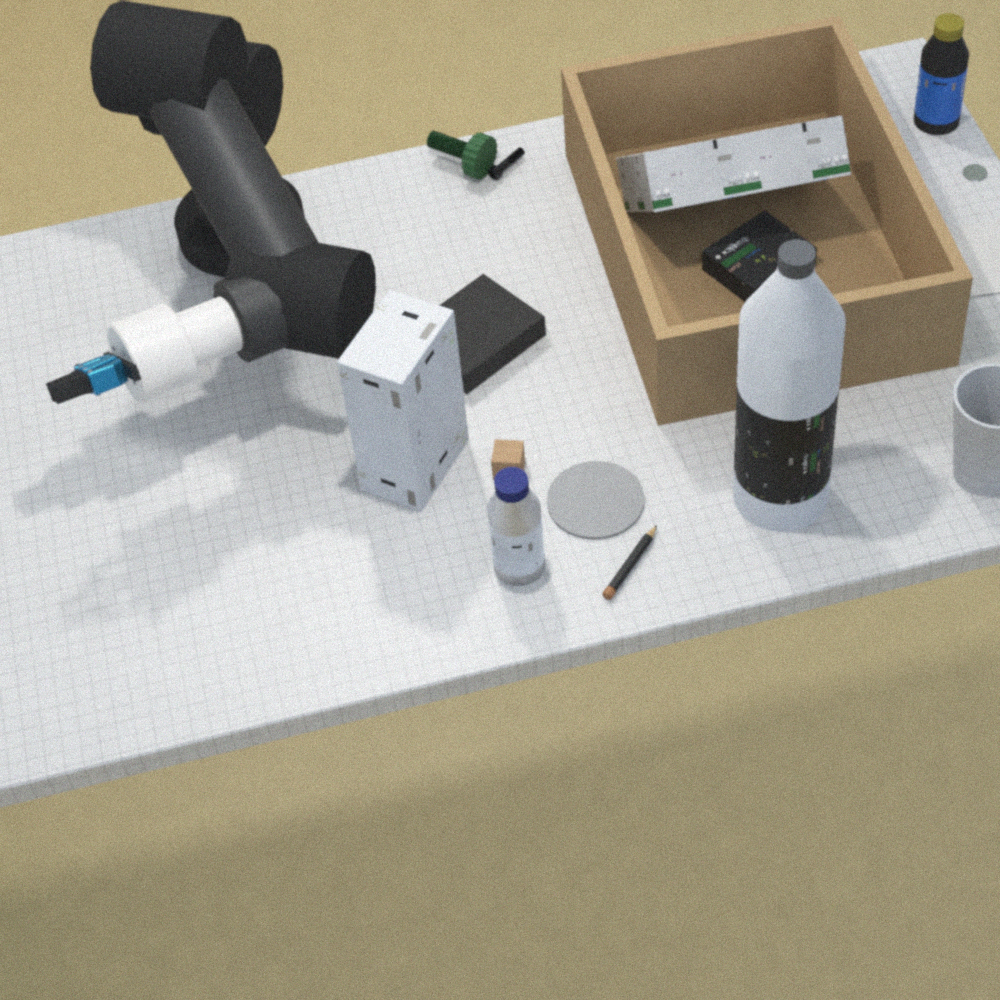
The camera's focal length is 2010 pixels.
- the depth at the coin at (974,172) (m)?
= 2.11
- Relative to the camera, is the bottle at (787,394) nearer than the box at (734,165)?
= yep
- The point at (988,130) and the point at (706,357): which one is nearer to the camera?
= point at (706,357)
- Depth estimate for the pencil at (628,564), please. In m, please.
= 1.81
- The point at (336,333): less than 0.8 m from camera?
= nope
- For this image, determine the depth of the point at (865,218). In m, please.
= 2.08
- So how far away from us is the point at (714,389) in this picture (m)?
= 1.90
